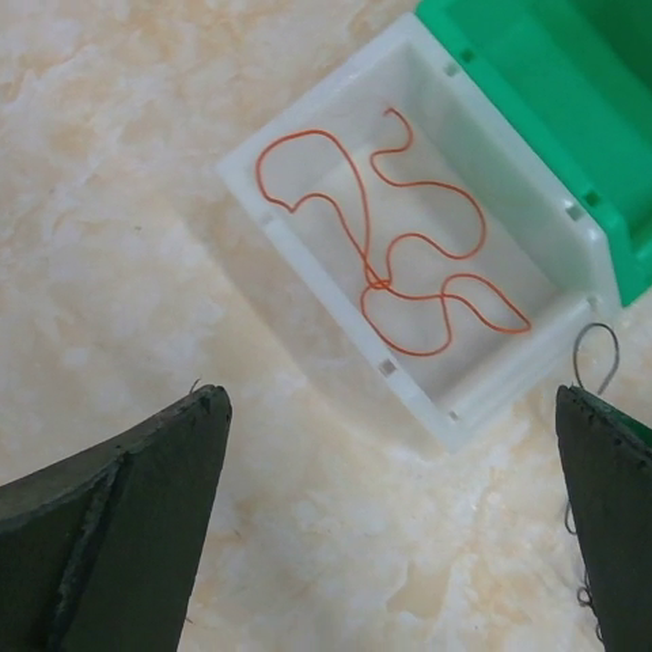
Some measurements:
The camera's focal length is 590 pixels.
Measured across, the white bin comes to 11.8 centimeters.
At its longest, the white bin measures roughly 18.2 centimeters.
The white bin has a depth from the camera of 32.6 centimeters.
